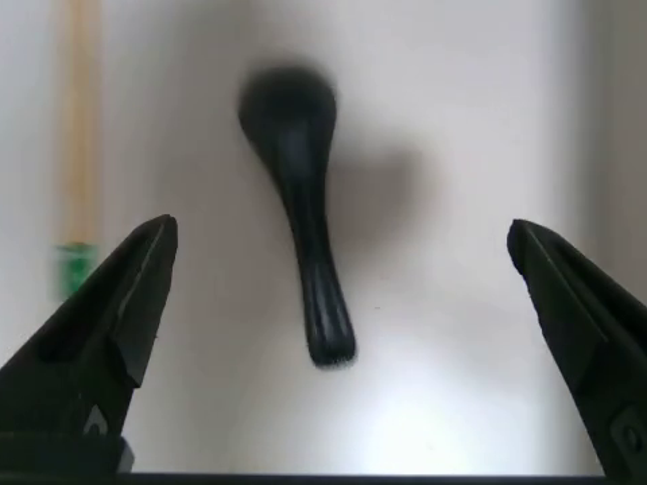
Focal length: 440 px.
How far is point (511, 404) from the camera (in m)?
0.22
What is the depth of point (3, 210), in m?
0.22
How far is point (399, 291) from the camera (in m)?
0.23
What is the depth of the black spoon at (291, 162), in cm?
22.1
